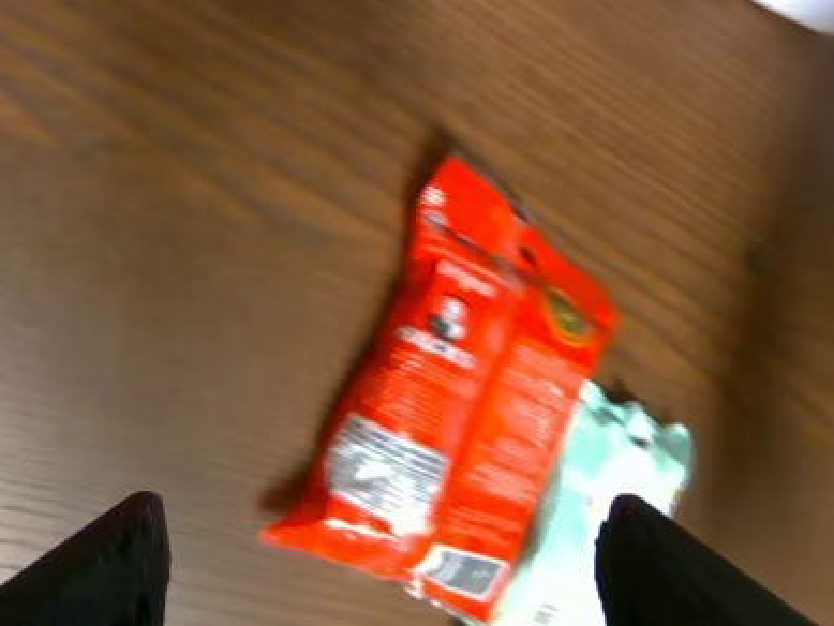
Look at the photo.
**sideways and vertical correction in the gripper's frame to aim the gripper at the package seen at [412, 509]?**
1.3 cm right and 11.7 cm down.

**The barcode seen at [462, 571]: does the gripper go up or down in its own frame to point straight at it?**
Down.

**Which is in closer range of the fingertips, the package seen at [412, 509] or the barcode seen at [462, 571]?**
The package.

